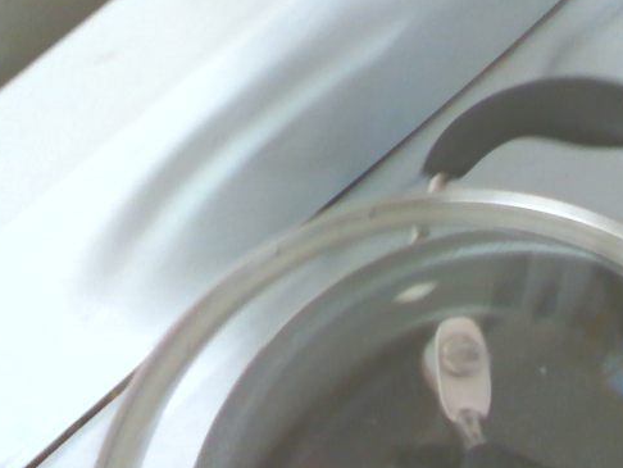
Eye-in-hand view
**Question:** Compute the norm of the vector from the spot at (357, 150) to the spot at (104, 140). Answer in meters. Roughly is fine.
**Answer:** 0.10 meters

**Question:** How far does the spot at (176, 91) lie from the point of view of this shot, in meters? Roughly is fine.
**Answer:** 0.19 meters

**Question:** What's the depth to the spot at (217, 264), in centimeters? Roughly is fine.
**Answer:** 25 centimeters

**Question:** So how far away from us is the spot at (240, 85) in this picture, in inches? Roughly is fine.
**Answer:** 8 inches

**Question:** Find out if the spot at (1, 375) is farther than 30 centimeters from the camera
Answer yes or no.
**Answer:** No

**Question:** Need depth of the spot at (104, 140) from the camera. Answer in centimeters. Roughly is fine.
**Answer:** 19 centimeters

